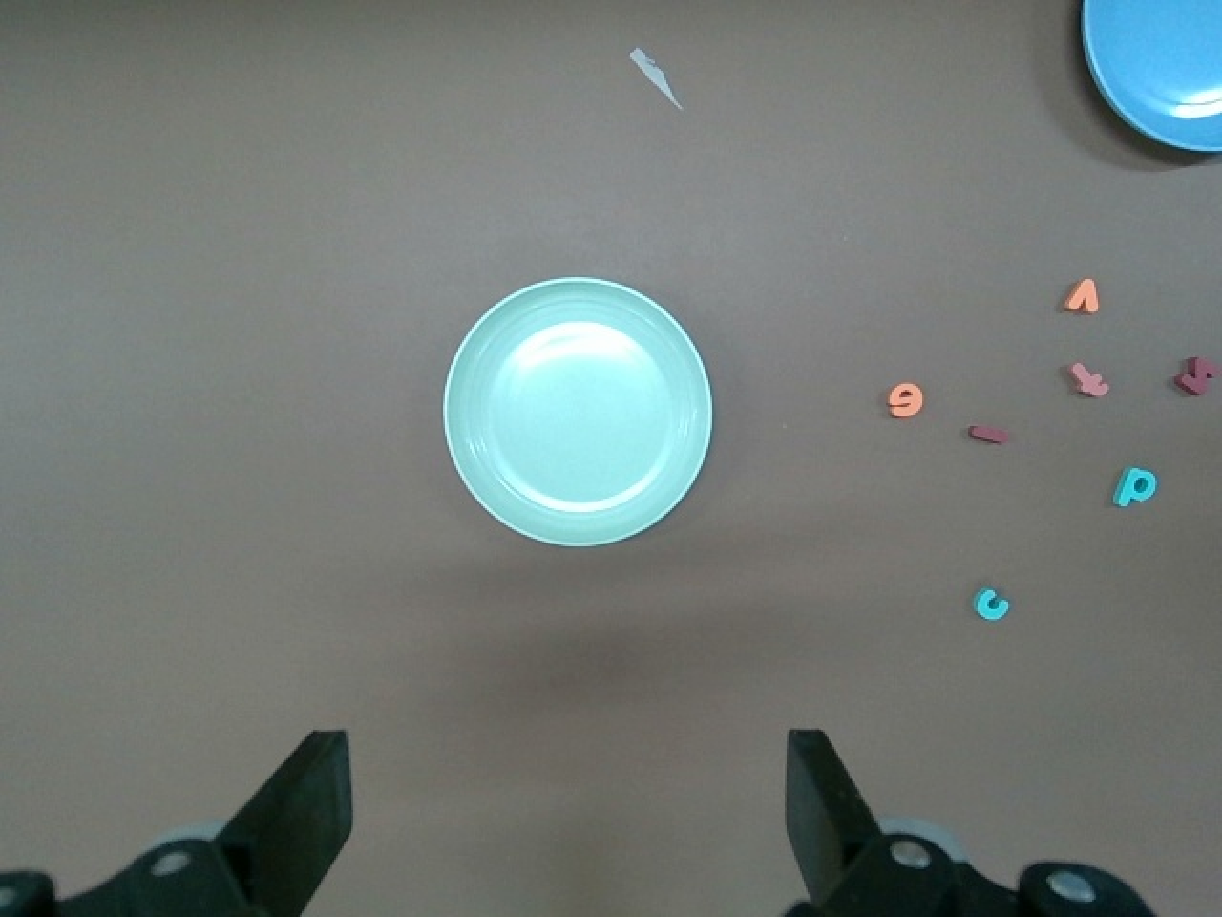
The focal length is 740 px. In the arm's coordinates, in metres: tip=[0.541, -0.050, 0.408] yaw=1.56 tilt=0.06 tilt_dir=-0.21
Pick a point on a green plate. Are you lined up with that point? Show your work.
Green plate: pixel (579, 409)
Where the gripper would land: (610, 472)
Gap right in the picture: about -0.023 m
Gap up in the picture: about 0.048 m
Picture right, in the arm's axes = (cos(yaw), sin(yaw)) = (cos(1.56), sin(1.56)) = (0.011, 1.000)
Picture up, in the arm's axes = (-sin(yaw), cos(yaw)) = (-1.000, 0.011)
Move = gap right * picture right + gap up * picture up = -0.023 * (0.011, 1.000) + 0.048 * (-1.000, 0.011) = (-0.048, -0.022) m
New position = tip + move = (0.541, -0.050) + (-0.048, -0.022) = (0.493, -0.072) m
Distance to move = sqrt((-0.048)^2 + (-0.022)^2) = 0.053 m
Lined up (within 0.02 m)? 0.053 >= 0.02, so no
